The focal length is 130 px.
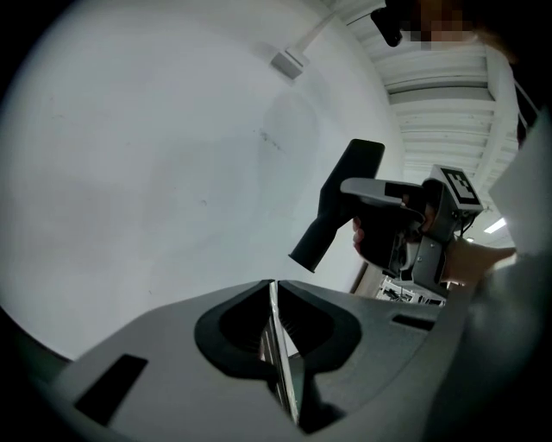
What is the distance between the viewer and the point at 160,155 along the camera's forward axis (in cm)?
17.6

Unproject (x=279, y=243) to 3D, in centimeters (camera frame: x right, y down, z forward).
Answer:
(1.0, 6.5, 36.3)

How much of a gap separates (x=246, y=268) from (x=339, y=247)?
0.444m

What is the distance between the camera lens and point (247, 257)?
31.7 centimetres

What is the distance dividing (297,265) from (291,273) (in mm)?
32

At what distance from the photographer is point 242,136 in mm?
249

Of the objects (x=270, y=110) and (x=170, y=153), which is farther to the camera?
(x=270, y=110)

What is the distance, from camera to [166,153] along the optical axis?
0.180 m

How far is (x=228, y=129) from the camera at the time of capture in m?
0.229

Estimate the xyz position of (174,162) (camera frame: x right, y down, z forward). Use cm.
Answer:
(-18.6, -10.5, 19.3)

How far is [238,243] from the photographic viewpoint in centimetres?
29.7

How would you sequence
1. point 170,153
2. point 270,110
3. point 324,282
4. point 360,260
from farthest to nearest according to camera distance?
point 360,260, point 324,282, point 270,110, point 170,153

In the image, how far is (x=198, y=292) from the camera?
265mm

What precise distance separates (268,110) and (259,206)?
0.241 m

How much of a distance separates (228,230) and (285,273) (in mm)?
242

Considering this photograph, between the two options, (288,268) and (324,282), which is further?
(324,282)

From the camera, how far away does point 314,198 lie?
402 millimetres
